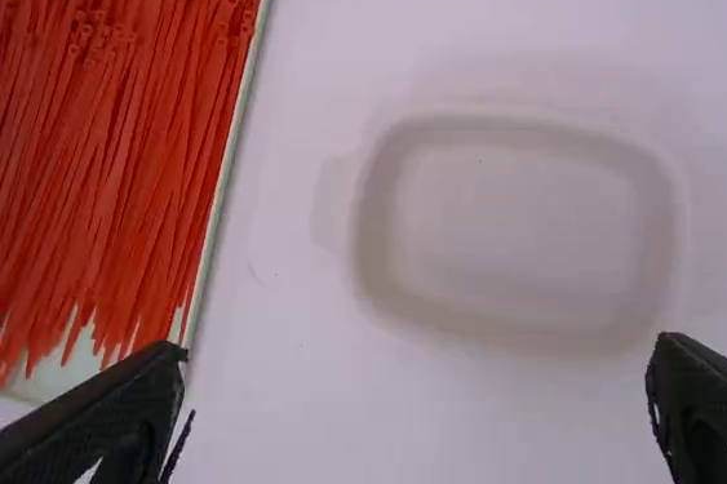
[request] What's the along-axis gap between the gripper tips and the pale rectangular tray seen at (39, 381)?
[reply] I'd say 200 mm.
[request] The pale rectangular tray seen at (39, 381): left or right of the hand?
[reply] Left for the pale rectangular tray seen at (39, 381).
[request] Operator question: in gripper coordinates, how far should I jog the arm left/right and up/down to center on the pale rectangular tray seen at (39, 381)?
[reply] The gripper should go 283 mm to the left and 227 mm down.
